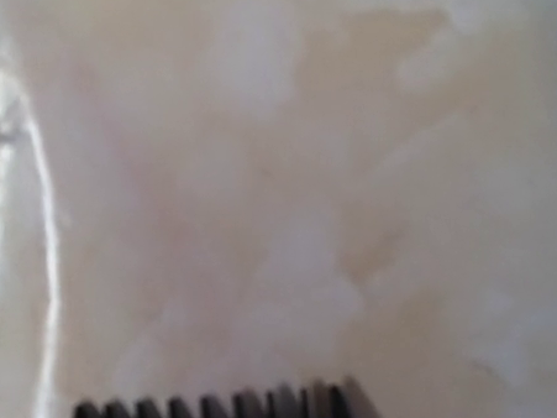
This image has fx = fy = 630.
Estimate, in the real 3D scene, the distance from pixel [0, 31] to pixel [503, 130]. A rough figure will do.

roughly 73 millimeters

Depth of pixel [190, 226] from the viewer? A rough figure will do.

roughly 87 millimeters

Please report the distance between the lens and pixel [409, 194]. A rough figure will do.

roughly 87 millimeters

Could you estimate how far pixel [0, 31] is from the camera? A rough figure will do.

roughly 84 millimeters

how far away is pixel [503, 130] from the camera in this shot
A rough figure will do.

roughly 87 millimeters

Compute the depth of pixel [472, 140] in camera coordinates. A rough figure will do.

roughly 87 millimeters

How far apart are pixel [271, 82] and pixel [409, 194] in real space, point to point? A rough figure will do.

roughly 25 millimeters

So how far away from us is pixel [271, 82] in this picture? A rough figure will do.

roughly 86 millimeters

